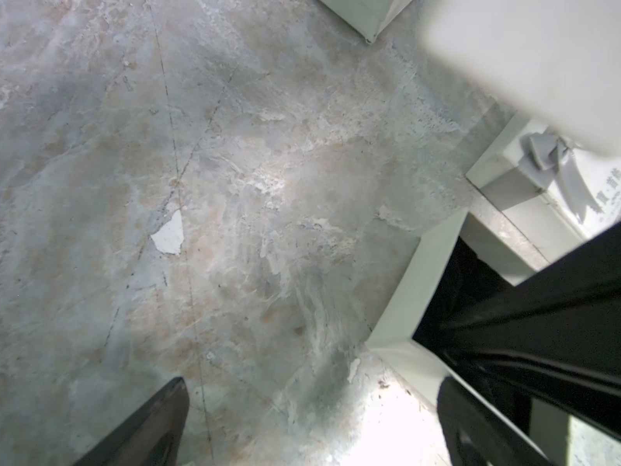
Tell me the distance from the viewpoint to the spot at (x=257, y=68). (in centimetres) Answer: about 16.5 centimeters
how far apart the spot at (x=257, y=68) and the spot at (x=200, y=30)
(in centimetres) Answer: about 4.2 centimeters
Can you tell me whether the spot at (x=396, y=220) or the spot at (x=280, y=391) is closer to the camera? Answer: the spot at (x=280, y=391)
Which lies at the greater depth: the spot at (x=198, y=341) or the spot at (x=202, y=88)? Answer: the spot at (x=202, y=88)
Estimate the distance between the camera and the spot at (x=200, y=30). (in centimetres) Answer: about 16.6 centimeters
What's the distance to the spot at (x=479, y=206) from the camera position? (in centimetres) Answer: about 16.4 centimeters
